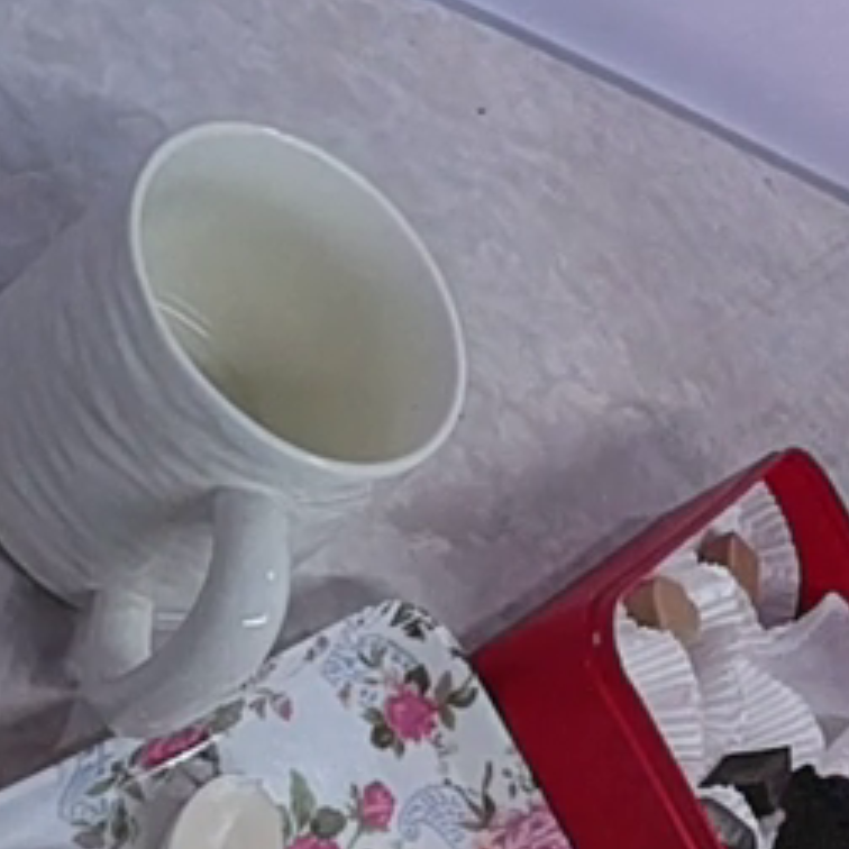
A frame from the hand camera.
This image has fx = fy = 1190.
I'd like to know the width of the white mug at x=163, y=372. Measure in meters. Looks like 0.085 m.
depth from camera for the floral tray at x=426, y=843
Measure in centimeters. Estimated at 29.0 cm.
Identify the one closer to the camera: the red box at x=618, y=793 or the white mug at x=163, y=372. The white mug, it seems.
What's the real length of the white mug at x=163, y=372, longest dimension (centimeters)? 12.1 cm.
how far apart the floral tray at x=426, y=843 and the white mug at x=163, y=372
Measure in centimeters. Roughly 15.9 cm in a straight line.
